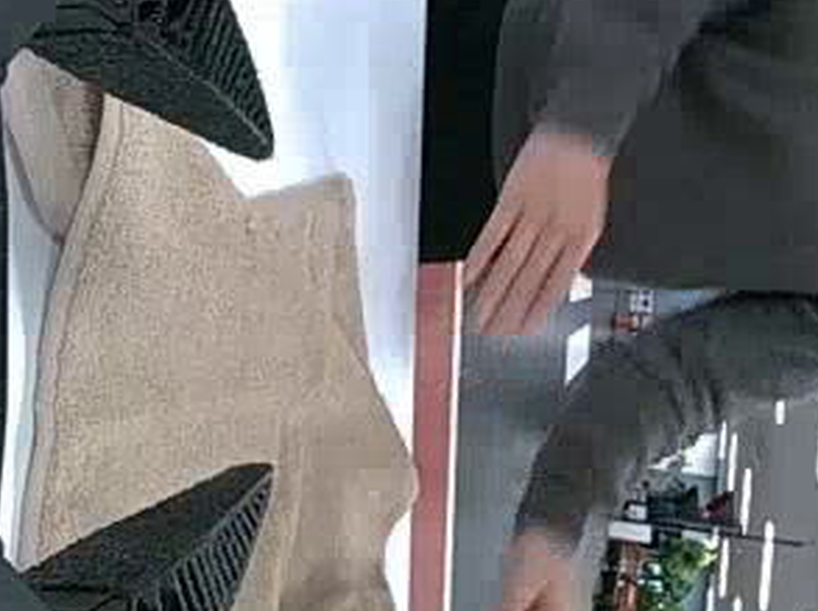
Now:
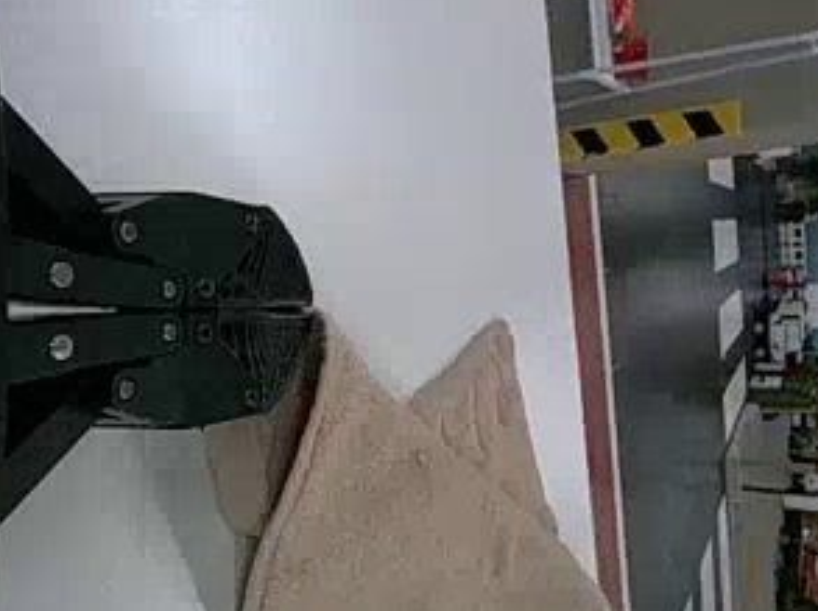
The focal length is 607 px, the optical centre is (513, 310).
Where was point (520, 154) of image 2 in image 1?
[385, 50]
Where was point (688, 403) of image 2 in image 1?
[527, 421]
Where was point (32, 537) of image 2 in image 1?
out of view
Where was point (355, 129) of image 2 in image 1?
out of view
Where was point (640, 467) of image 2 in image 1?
[476, 477]
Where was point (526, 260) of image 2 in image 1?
[378, 144]
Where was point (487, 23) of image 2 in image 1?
out of view
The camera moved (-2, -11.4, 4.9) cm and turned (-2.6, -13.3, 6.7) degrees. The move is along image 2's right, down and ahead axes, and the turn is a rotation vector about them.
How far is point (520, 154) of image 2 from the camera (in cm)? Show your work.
Match in image 1: (385, 50)
Lens distortion: small
With the camera's turn undone = (385, 50) rotated by (2.6, 13.3, -6.7) degrees = (496, 33)
Disparity in y = 33 − 154 = -121 px
Pixels from centre = 33 − 310 = -277 px
Depth = (focal length × move down − pixels from centre × move ahead) / disparity = (607 × (-11.4) − (-277) × 4.9) / (-121) = (-6919.8 − (-1357.3)) / (-121) = -5562.5 / (-121) = 46.0 cm
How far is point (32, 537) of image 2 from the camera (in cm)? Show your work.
Match in image 1: out of view, so can't triangulate
Depth by eye ≈ 17.0 cm
